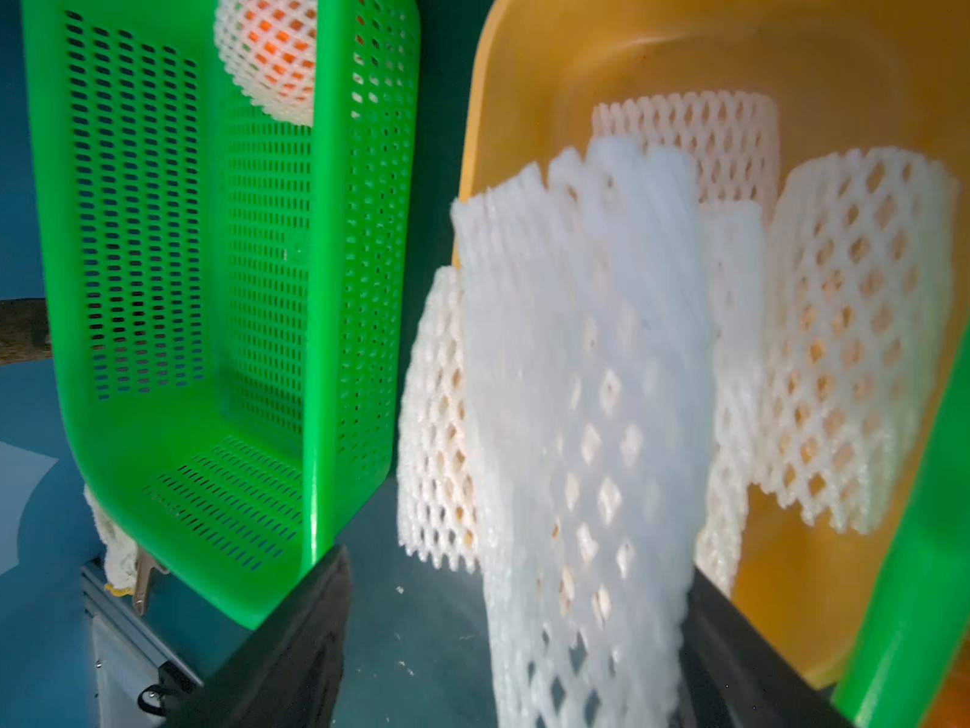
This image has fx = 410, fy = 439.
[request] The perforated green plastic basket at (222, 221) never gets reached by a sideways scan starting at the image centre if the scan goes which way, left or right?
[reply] right
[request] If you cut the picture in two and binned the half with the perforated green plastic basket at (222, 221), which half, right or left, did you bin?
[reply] left
